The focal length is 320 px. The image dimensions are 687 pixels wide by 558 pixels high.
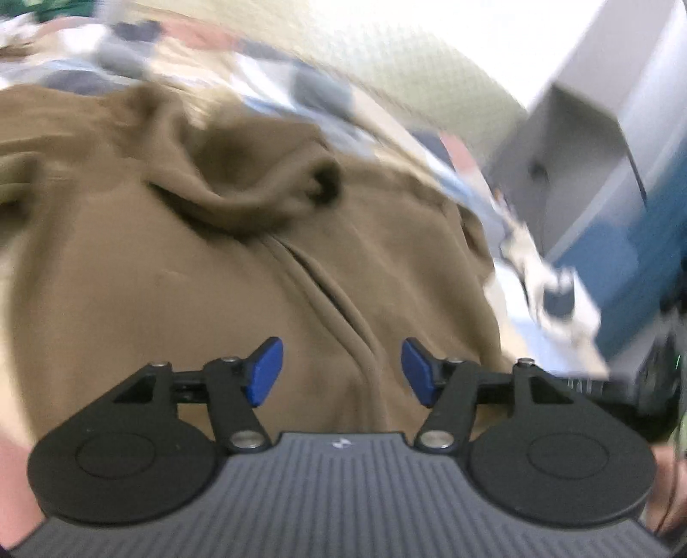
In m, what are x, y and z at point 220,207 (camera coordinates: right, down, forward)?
(-0.104, -0.053, 0.252)

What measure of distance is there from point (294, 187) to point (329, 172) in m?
0.060

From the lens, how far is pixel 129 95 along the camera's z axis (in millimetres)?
354

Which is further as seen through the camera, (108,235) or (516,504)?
(108,235)

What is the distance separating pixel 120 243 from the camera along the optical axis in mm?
197

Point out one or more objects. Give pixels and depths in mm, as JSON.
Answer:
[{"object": "brown hoodie", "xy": [180, 275], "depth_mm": 215}]

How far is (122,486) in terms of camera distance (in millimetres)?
38

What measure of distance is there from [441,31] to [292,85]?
82.0 cm

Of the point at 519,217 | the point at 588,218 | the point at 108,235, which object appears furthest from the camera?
the point at 519,217

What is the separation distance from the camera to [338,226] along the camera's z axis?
37.2 cm

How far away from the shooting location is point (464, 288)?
1.154ft

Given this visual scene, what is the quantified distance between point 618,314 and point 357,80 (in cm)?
173.2

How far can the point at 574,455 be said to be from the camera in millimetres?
45

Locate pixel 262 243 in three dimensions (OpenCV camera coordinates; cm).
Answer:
(-7.6, -2.6, 29.5)

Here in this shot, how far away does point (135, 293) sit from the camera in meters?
0.185

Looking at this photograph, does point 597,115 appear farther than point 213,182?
Yes

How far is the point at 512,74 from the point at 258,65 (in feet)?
4.114

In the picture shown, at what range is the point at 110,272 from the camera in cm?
18.1
